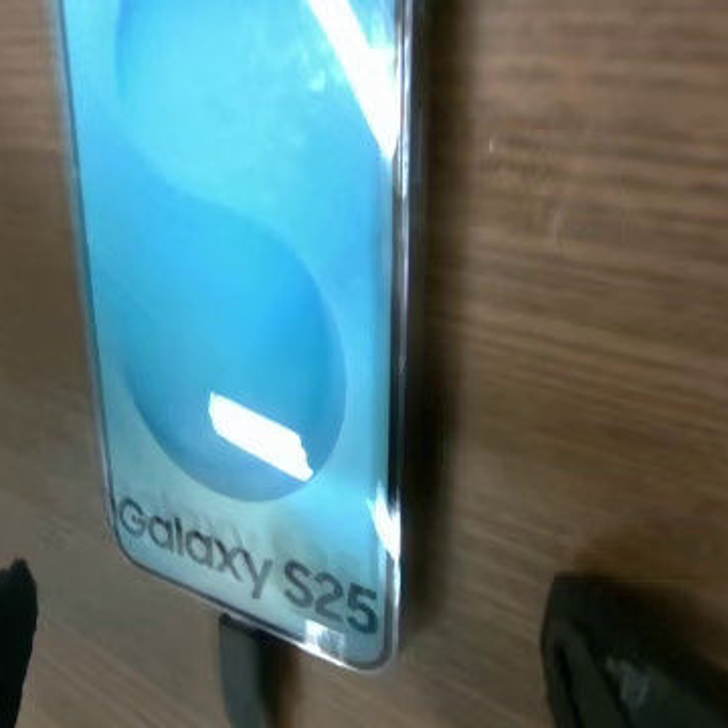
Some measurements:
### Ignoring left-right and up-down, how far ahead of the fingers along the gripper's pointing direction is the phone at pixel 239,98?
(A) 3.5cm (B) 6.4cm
(A)

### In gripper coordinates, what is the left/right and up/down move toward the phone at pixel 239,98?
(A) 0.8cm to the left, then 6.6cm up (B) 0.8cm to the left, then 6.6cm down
(A)

